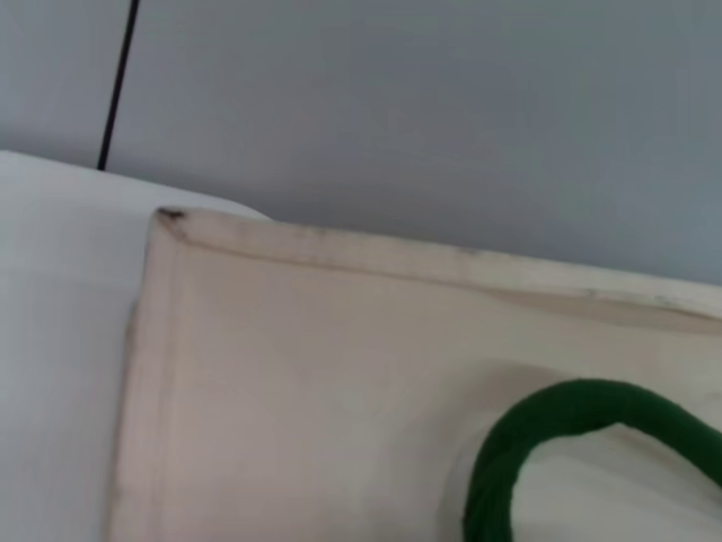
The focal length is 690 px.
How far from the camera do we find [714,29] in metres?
0.281

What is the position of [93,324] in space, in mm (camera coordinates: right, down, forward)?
(-98, 19, 261)

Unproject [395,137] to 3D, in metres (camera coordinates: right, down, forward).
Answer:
(0.018, -0.058, 0.291)

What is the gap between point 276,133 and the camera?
0.285 meters

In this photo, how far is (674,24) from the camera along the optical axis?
0.919 feet

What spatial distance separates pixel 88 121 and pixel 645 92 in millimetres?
230

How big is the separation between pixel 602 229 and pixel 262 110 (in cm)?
16.5

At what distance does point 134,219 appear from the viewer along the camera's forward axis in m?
0.280

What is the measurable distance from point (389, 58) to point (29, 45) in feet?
0.456

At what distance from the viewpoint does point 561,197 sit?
31.0cm

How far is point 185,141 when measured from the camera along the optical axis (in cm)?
28.3

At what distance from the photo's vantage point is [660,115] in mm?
298

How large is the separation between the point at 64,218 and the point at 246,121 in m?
0.081

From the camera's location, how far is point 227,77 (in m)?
0.273

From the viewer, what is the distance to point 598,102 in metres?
0.291

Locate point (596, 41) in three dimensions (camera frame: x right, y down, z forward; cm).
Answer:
(9.8, -9.4, 28.1)

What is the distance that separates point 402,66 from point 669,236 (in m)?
0.153

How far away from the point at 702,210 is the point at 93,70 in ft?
0.895
